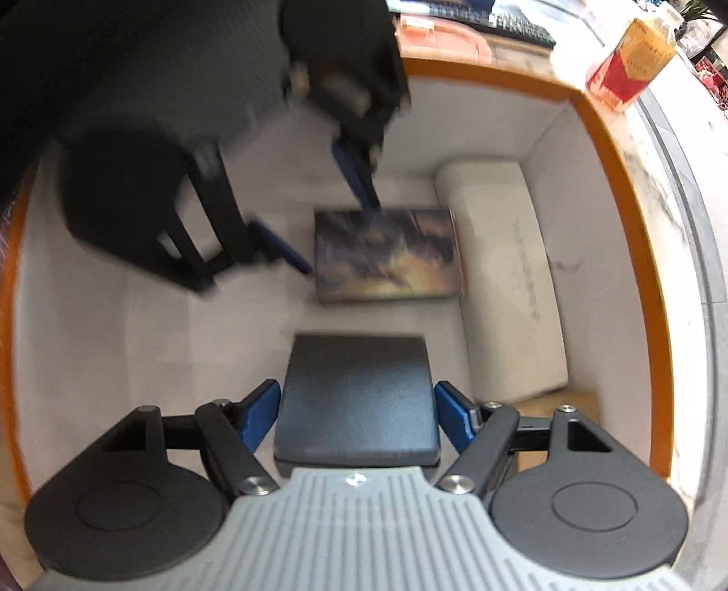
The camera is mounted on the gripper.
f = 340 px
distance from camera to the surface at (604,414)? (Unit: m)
About 0.138 meters.
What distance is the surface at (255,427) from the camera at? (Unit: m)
About 0.101 meters.
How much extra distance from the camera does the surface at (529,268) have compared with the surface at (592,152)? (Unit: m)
About 0.060 meters.
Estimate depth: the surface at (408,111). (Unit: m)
About 0.155 meters.
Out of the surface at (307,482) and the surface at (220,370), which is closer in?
The surface at (307,482).
